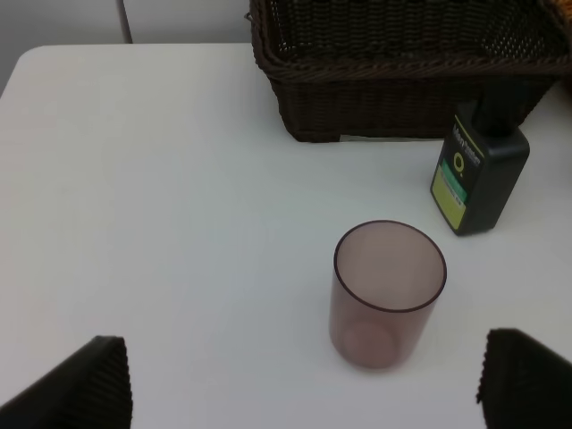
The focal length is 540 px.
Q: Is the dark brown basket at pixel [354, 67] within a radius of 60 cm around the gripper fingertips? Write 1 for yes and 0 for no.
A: 1
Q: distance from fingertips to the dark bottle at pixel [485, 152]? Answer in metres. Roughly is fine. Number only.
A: 0.31
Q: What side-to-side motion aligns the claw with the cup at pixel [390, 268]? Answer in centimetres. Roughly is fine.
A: 7 to the right
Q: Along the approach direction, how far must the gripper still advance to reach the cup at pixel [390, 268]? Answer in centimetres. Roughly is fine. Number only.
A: 23
